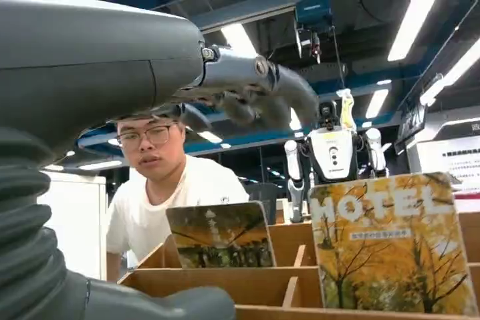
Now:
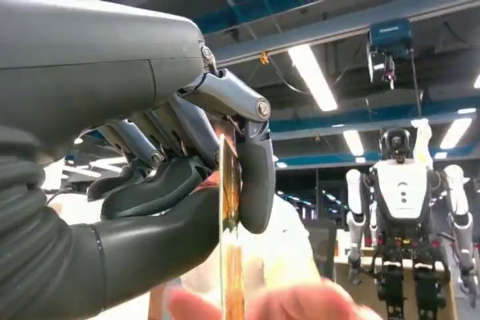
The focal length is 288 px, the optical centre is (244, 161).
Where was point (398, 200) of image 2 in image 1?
[330, 163]
